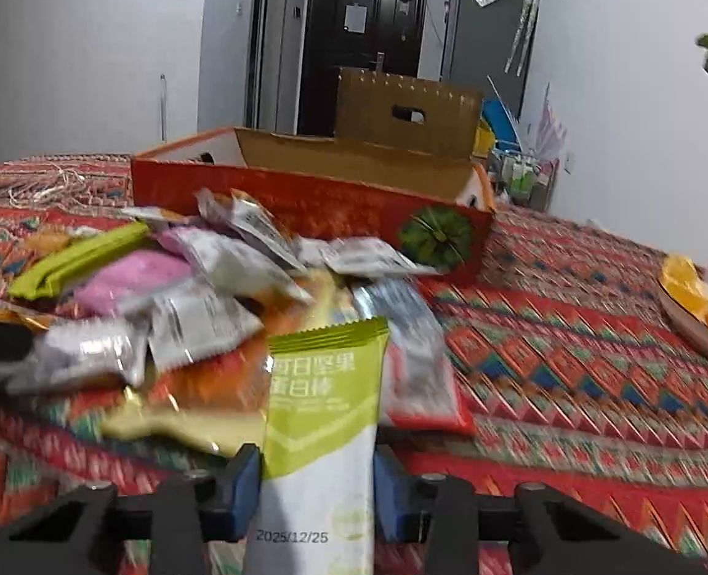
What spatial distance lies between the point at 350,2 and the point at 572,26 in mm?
3053

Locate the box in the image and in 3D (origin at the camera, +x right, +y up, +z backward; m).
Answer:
[315, 200], at (-0.031, 0.071, -0.370)

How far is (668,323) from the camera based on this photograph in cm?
38.8

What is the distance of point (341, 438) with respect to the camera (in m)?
0.140

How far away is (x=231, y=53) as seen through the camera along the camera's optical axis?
2.881m

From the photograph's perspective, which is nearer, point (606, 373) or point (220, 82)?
point (606, 373)

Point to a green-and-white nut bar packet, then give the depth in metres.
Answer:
(324,428), 0.144 metres

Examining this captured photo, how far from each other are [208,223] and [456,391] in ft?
0.726

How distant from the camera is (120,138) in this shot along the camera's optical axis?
2.718 metres

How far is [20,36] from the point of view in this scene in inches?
94.36

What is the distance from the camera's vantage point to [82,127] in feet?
8.864

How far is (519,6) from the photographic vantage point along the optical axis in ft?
7.975

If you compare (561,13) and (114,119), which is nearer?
(561,13)

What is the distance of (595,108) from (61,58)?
3.249 metres

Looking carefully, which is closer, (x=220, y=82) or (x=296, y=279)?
(x=296, y=279)

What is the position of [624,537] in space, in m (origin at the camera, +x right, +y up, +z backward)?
(0.048, -0.041, -0.060)

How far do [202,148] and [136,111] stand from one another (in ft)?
8.707

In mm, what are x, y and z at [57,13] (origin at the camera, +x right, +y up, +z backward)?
(-2011, 2061, -2323)

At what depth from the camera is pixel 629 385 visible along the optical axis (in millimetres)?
281
